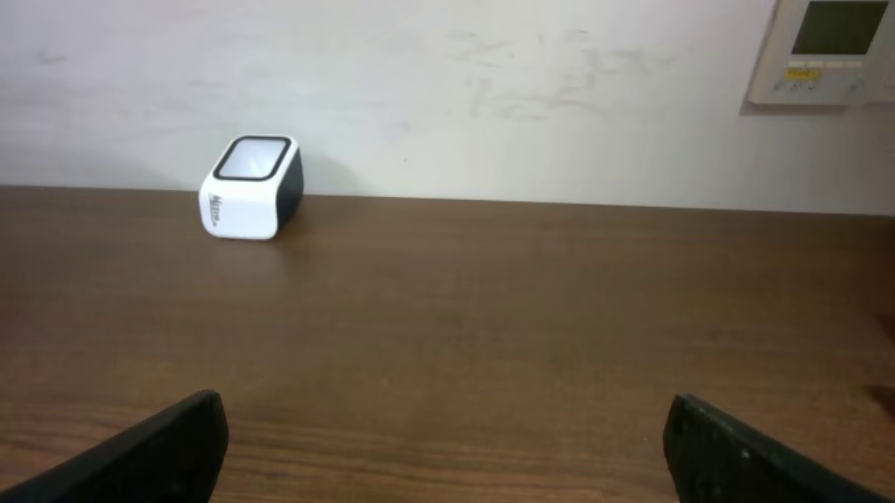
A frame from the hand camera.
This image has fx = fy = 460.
Operator: How wide do my fingers need to spread to hold the white glowing scanner?
Robot: 0.117 metres.
Operator: What's the z-distance of the white glowing scanner from the camera?
Robot: 0.499 metres.
